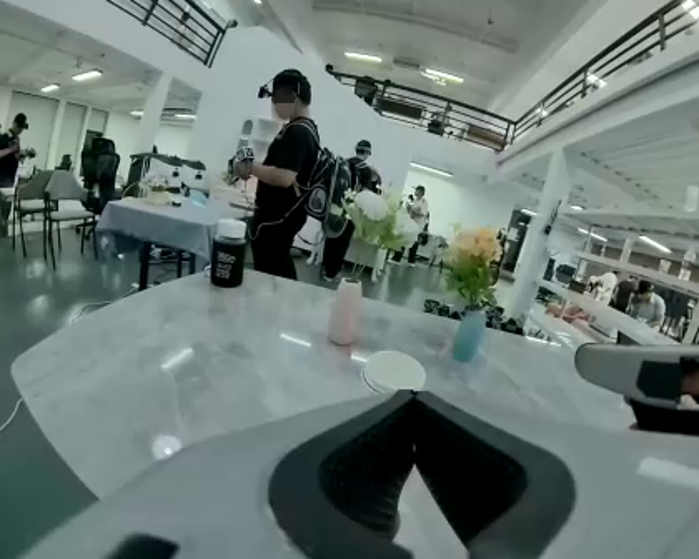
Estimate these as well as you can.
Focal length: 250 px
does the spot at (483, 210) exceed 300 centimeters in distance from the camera Yes
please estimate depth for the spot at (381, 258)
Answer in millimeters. Approximately 3501 millimeters
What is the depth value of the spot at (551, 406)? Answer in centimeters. Approximately 36.0 centimeters
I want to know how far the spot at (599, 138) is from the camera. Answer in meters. Approximately 1.462 meters
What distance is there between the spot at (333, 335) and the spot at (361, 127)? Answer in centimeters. Approximately 368.6 centimeters
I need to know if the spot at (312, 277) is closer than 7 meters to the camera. Yes
